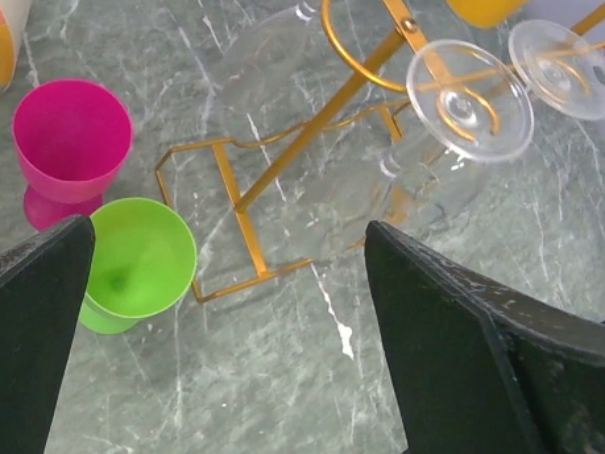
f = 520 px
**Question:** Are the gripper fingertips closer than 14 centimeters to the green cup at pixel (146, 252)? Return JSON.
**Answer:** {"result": false}

